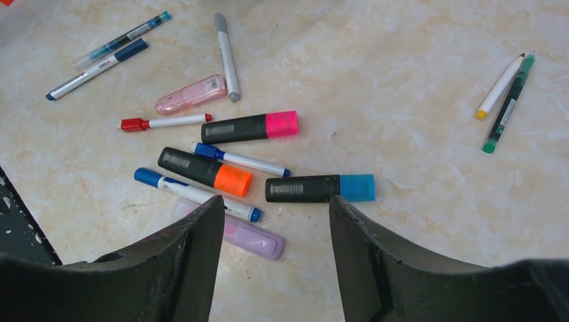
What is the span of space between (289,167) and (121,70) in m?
0.254

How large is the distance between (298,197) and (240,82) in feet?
0.506

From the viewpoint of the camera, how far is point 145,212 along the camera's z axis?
31.1 centimetres

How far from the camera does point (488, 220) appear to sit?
0.265 meters

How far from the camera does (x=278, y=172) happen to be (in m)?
0.295

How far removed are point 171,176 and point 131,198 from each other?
1.98 inches

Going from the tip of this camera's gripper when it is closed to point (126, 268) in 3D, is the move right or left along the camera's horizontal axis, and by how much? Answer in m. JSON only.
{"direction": "left", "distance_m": 0.029}

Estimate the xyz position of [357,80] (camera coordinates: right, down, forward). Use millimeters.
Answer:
(81, -91, 319)

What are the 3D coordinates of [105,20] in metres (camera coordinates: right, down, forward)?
(-0.246, -0.195, 0.393)

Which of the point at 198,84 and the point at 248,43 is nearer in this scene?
the point at 198,84

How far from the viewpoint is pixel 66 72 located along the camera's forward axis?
0.377 m

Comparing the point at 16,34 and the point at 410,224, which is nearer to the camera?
the point at 410,224

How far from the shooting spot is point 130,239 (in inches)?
12.04

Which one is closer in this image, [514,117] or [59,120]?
[514,117]

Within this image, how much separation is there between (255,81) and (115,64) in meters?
0.190

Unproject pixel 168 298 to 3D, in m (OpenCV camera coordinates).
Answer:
(-0.030, 0.035, 0.075)

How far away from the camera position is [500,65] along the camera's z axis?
30.3 centimetres

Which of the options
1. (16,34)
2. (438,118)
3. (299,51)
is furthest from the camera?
(16,34)

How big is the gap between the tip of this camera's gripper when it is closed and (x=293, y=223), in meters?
0.145

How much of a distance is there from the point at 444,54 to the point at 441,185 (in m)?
0.146

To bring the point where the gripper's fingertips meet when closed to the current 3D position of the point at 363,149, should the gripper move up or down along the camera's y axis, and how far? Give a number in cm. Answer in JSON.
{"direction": "up", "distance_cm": 3.4}

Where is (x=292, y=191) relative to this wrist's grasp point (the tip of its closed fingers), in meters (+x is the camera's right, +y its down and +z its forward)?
(0.011, 0.007, 0.133)

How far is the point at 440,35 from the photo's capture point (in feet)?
1.051

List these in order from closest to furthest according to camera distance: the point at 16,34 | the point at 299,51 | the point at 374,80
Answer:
the point at 374,80 → the point at 299,51 → the point at 16,34

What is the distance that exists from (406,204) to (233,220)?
0.551 ft

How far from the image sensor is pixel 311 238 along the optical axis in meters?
0.281

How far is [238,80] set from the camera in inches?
13.36
